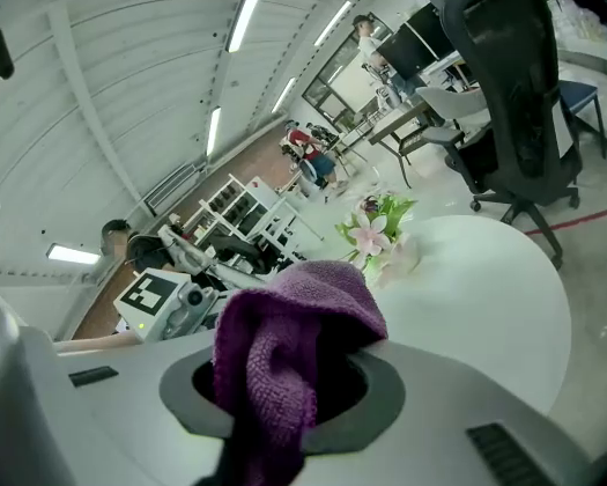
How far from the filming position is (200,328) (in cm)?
16.5

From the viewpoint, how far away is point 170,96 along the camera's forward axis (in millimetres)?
1578

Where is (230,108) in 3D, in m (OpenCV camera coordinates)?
(-1.584, -3.050, 3.133)

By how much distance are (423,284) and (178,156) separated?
436.2 centimetres

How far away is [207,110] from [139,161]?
1607 millimetres

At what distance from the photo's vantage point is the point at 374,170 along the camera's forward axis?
269.0 centimetres

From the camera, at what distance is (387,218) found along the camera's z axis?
0.309 meters

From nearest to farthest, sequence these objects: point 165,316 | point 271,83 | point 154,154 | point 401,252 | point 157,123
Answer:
point 165,316 < point 401,252 < point 157,123 < point 154,154 < point 271,83

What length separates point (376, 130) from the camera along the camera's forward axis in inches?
57.88

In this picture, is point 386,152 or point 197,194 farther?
point 197,194

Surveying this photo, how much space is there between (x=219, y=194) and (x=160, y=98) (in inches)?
99.46

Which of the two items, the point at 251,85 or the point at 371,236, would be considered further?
the point at 251,85

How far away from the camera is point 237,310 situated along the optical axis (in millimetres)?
59

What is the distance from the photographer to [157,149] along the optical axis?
2.231 m

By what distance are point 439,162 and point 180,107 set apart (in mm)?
3614

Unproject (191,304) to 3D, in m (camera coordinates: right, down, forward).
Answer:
(-0.124, 0.071, 0.168)

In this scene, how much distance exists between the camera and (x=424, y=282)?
0.295 m

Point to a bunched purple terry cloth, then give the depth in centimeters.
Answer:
(286, 322), 6.8 centimeters
